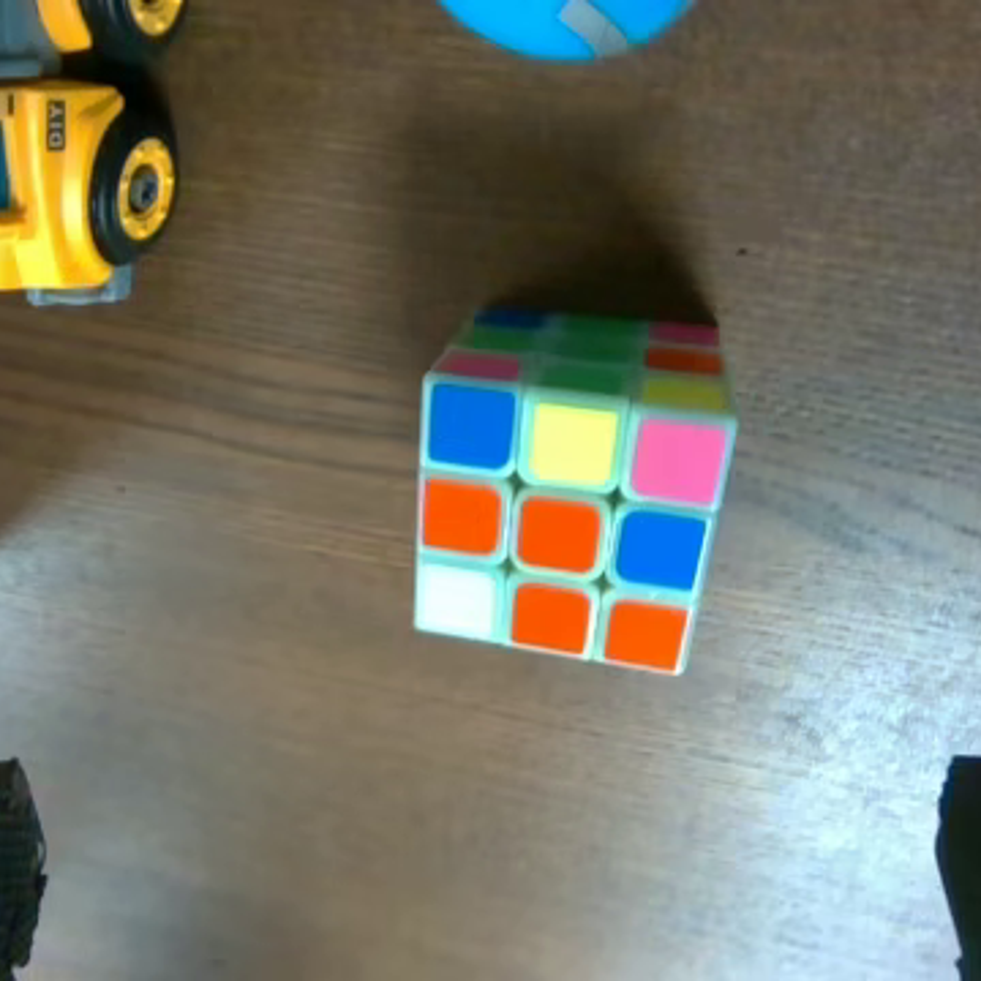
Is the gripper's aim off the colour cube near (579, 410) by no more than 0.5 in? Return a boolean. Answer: false
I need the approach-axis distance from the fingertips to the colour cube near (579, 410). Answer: 7.6 cm in the pointing direction.
